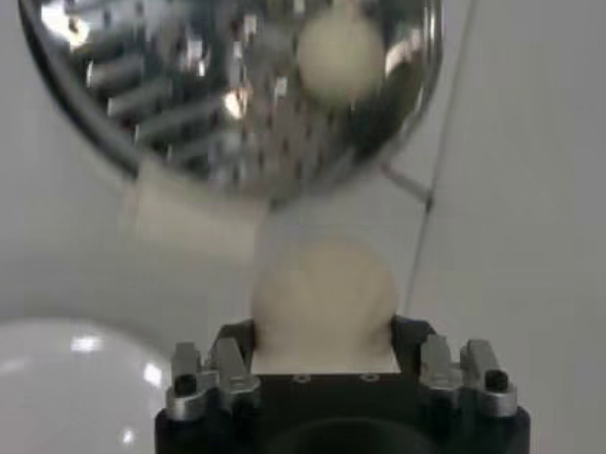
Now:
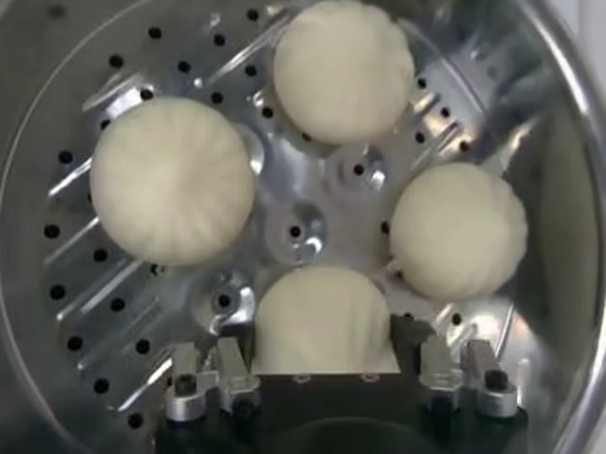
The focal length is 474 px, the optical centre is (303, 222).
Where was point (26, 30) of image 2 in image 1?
out of view
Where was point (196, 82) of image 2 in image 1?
out of view
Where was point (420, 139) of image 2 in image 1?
out of view
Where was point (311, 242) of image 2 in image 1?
[244, 32]
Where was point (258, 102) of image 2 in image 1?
out of view
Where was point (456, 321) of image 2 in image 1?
[328, 118]
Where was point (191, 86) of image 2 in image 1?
out of view
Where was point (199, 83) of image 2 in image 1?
out of view
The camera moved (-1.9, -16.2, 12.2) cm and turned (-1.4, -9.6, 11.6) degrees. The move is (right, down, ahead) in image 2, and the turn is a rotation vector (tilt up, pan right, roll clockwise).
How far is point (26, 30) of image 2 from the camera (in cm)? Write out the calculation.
Match in image 1: out of view, so can't triangulate
Depth ≈ 18.5 cm
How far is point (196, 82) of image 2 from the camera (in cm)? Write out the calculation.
Match in image 1: out of view, so can't triangulate
Depth ≈ 24.7 cm
